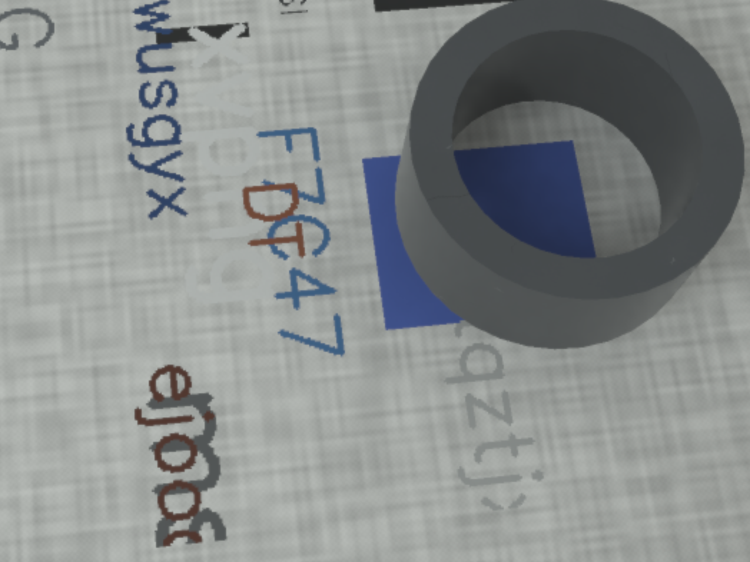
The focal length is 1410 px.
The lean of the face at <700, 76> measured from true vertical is 90 degrees.
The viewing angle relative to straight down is 20 degrees.
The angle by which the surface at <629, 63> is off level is 90 degrees.
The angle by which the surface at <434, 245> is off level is 90 degrees.
